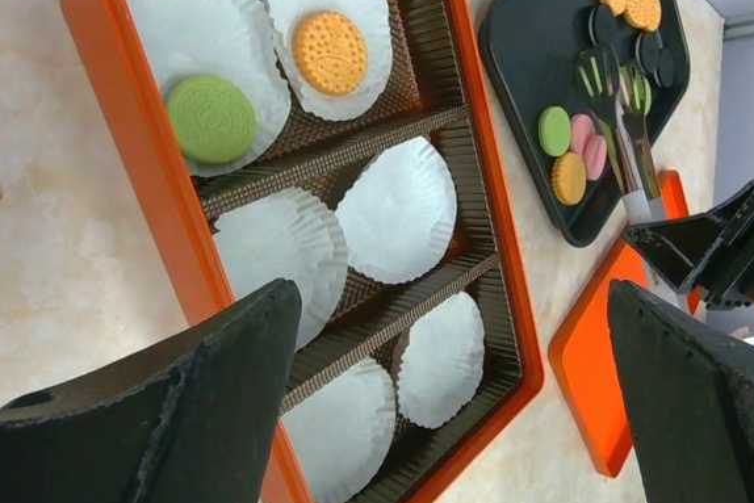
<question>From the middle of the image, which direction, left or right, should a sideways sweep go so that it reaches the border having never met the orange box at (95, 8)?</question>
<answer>right</answer>
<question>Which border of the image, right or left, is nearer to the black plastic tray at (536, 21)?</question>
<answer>right</answer>
